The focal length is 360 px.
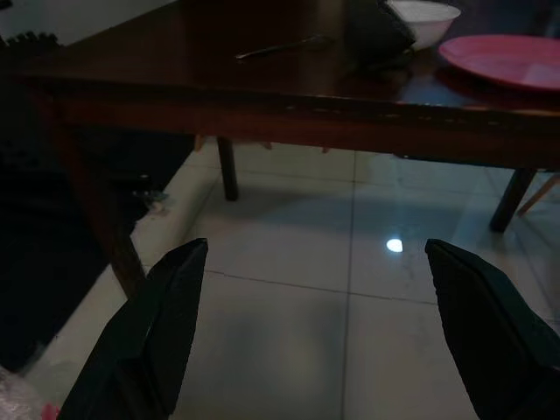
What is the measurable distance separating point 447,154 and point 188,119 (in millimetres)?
294

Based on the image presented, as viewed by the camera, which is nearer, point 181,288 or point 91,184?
point 181,288

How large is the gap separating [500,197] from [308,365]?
90.0 centimetres

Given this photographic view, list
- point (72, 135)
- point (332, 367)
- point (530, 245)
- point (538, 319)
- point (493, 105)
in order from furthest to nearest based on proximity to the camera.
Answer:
point (530, 245)
point (332, 367)
point (72, 135)
point (493, 105)
point (538, 319)

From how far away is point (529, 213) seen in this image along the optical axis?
45.98 inches

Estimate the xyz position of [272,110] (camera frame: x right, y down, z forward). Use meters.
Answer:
(-0.008, -0.105, 0.394)

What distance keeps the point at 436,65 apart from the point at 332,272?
69.7 cm

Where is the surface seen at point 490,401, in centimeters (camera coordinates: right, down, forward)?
(4.5, 4.1, 7.7)

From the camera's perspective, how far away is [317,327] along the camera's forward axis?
35.44 inches

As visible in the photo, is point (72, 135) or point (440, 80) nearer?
point (440, 80)

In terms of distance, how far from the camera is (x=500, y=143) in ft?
1.182

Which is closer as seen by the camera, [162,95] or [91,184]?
[162,95]

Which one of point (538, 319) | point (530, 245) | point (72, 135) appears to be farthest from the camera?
point (530, 245)

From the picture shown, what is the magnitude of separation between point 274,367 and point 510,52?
74.1 cm

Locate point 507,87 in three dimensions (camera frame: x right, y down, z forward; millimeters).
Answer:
(234, -122, 369)

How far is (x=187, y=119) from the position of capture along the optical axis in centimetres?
42.7

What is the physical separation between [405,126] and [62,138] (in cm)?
45.1

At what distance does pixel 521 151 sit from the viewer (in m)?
0.361

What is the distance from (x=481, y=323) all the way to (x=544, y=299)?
3.494 ft

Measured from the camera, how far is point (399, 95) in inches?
14.45

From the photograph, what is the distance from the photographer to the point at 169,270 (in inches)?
3.39

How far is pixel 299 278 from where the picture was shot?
1018mm

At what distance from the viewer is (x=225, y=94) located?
39.5 cm
